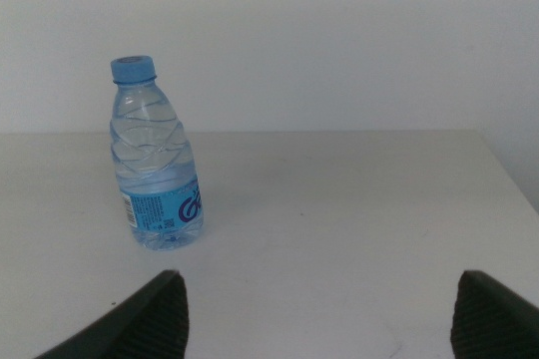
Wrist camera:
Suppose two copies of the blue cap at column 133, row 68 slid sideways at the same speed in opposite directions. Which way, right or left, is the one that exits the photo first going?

Left

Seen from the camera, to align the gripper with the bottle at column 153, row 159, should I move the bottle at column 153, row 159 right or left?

Right

